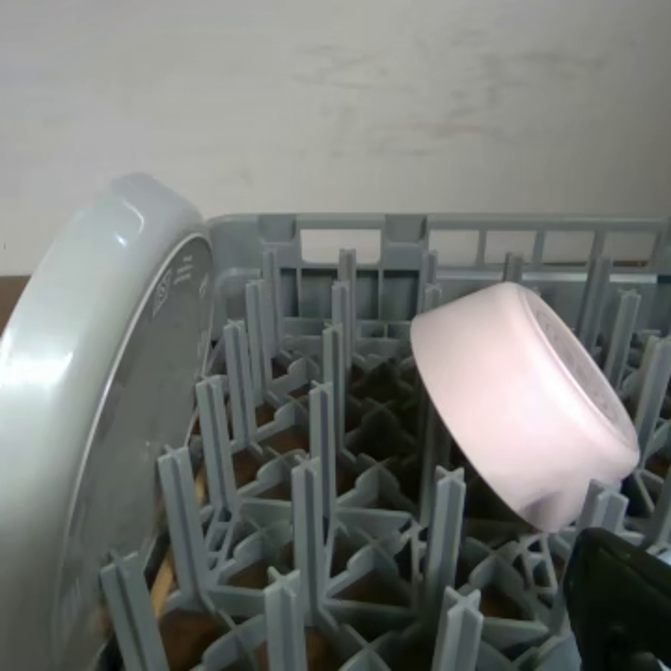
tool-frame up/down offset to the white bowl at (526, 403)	Down 56 mm.
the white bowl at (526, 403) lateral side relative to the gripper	Right.
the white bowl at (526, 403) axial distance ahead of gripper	139 mm.
